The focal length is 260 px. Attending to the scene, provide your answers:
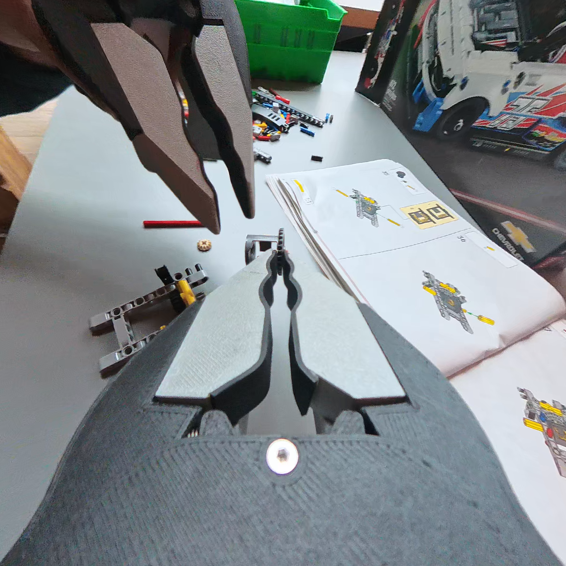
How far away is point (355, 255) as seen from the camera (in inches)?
9.72

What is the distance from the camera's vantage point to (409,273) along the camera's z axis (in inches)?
9.68

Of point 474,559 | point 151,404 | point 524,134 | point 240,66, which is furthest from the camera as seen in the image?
point 524,134

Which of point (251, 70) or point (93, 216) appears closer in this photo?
point (93, 216)

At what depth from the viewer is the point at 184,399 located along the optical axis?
6.4 centimetres

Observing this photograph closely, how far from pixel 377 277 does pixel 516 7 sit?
1.028 feet

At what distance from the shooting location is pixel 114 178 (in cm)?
27.5

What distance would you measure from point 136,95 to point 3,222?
107.1cm

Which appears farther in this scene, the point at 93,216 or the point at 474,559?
the point at 93,216

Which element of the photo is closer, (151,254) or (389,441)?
(389,441)

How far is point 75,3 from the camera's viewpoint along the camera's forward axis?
0.099 meters

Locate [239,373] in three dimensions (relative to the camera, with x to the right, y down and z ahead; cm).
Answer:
(-1.2, 2.4, 7.0)

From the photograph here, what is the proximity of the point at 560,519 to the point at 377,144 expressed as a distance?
0.425 meters

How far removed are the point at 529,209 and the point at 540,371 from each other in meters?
0.160

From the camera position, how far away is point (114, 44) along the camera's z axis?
4.26 inches

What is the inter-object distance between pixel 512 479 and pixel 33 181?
1.517 ft

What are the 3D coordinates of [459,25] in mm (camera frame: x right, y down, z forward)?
(218, -318, 315)

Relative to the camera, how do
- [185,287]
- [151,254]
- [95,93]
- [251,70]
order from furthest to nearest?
1. [251,70]
2. [151,254]
3. [185,287]
4. [95,93]

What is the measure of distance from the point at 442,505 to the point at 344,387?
0.027 meters

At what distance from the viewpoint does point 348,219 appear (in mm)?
282

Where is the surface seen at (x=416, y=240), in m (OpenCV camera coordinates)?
(0.142, -0.046, 0.278)

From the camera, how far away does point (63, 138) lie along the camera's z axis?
0.300 meters

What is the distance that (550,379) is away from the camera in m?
0.207
